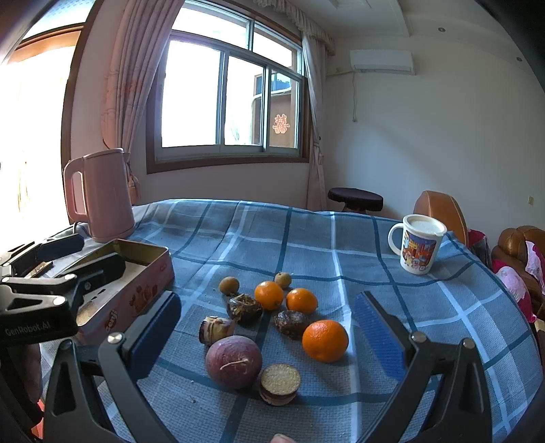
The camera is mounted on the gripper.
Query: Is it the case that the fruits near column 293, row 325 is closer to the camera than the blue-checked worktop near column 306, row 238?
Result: Yes
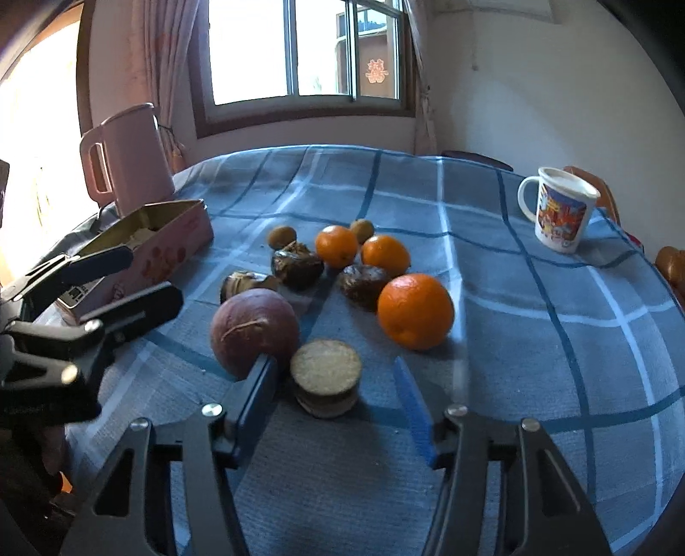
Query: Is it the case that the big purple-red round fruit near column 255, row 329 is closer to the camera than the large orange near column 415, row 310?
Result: Yes
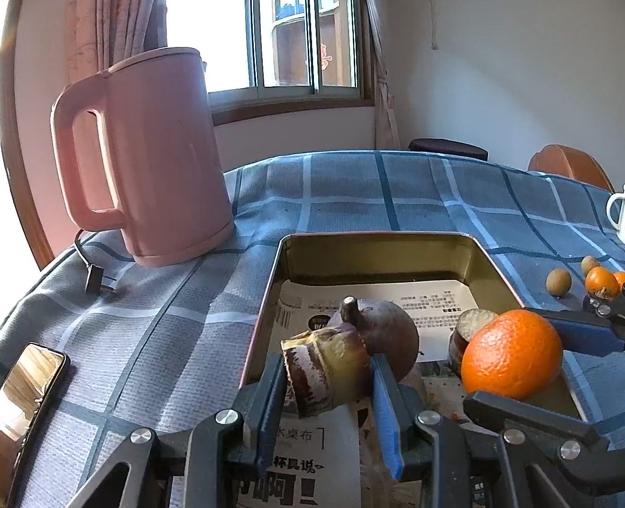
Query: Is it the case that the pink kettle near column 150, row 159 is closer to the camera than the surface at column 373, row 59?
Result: Yes
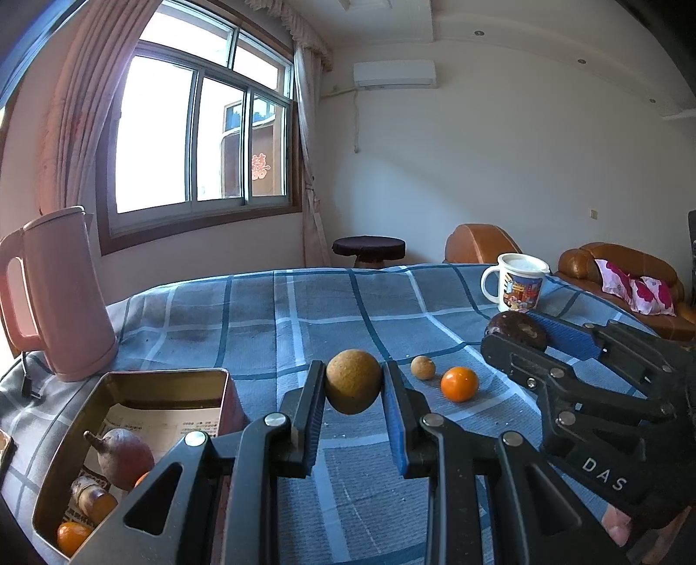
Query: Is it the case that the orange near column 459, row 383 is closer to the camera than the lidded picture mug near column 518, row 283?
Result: Yes
